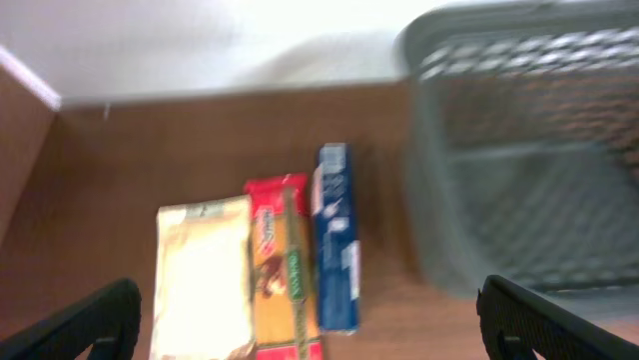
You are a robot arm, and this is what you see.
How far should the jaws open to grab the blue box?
Around 5.6 centimetres.
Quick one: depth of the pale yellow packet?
Around 48.6 centimetres.
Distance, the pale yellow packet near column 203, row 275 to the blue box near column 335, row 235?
Around 21.2 centimetres.
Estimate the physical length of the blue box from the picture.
Around 26.7 centimetres.
